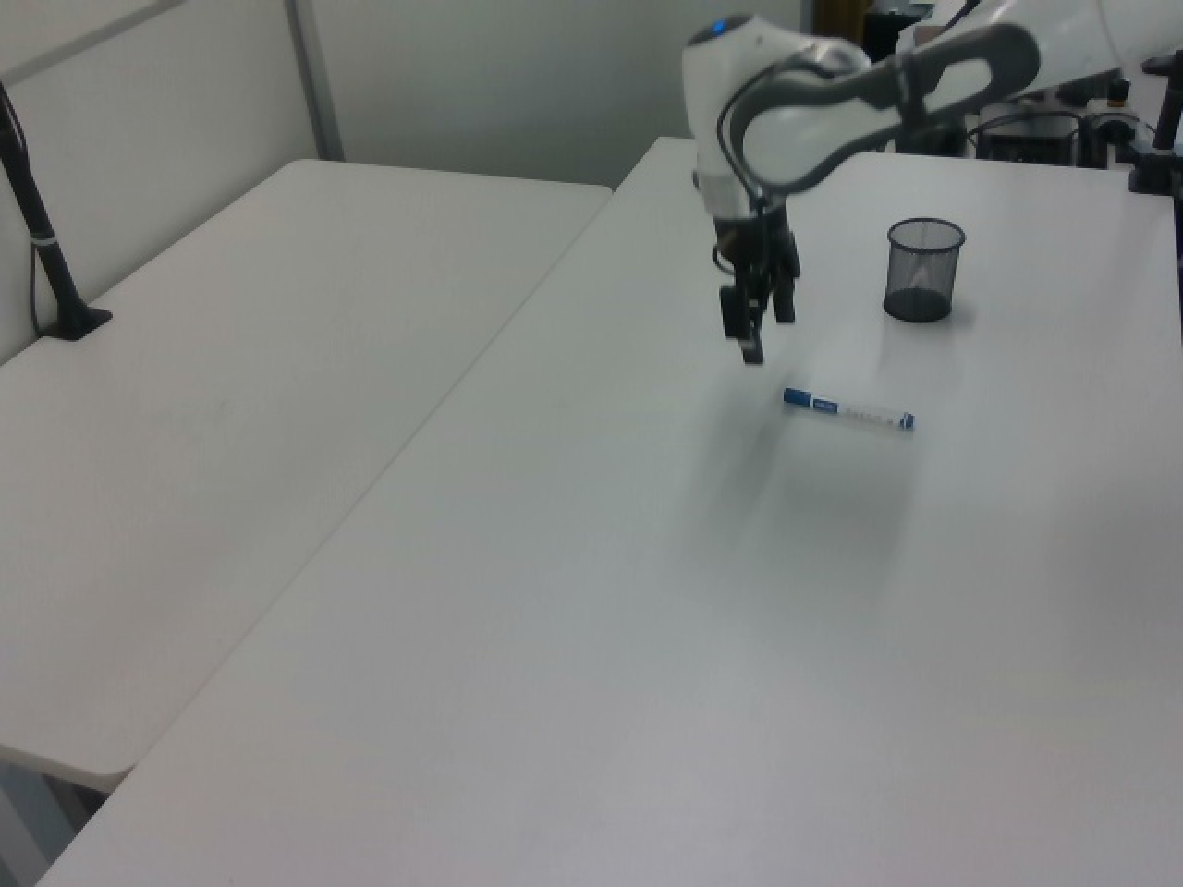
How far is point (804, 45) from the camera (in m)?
1.02
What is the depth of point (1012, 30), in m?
0.87
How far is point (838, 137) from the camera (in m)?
0.94
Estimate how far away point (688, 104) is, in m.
1.08
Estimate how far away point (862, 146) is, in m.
0.95
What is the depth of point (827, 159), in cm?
95.9
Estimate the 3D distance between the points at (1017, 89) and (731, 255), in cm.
33.9
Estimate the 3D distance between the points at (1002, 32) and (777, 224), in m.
0.31
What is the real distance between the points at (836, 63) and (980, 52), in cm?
15.3
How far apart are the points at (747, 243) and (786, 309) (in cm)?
14.5
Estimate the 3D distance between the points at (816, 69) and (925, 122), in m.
0.12
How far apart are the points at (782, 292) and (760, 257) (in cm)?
11.3
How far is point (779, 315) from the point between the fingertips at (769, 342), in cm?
4.5
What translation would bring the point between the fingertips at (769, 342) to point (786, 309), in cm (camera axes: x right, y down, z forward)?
2.1, -3.9, 1.7
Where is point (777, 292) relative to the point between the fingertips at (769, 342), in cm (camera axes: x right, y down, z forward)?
1.0, -5.6, 1.1
